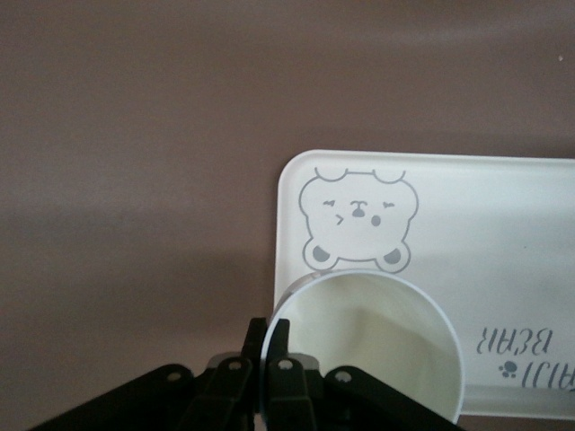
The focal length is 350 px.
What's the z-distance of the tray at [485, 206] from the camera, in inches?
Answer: Looks like 11.8 in.
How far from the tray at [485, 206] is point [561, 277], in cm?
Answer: About 9.0 cm apart.
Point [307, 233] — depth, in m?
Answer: Maybe 0.301 m.
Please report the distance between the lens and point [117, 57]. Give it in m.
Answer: The camera is 0.303 m from point [117, 57].
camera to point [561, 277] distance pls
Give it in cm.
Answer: Its depth is about 30.0 cm.
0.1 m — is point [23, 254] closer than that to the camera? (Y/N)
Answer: N
